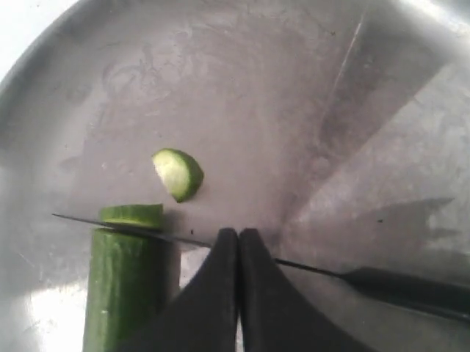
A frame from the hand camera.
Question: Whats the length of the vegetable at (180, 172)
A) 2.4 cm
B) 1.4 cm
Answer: A)

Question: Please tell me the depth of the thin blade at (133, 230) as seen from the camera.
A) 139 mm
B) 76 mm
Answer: A)

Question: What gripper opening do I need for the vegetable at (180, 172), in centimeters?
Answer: 1.6 cm.

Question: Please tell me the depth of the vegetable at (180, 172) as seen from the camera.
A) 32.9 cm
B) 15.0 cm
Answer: B)

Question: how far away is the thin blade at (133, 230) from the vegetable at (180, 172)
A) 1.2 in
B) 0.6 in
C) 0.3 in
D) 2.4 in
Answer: A)

